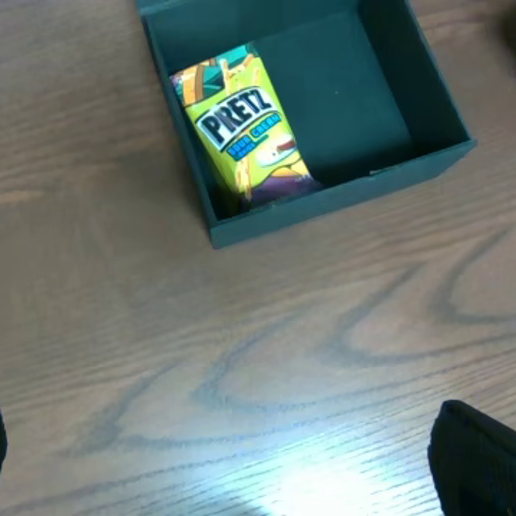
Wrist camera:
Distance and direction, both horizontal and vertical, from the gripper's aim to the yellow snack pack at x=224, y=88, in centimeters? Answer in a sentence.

The planar move that aligns the end effector with the yellow snack pack is 0.9 cm right and 2.9 cm up.

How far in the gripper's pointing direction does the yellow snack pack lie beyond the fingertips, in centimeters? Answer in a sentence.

To be level with the yellow snack pack, the gripper must still advance 34.5 cm.

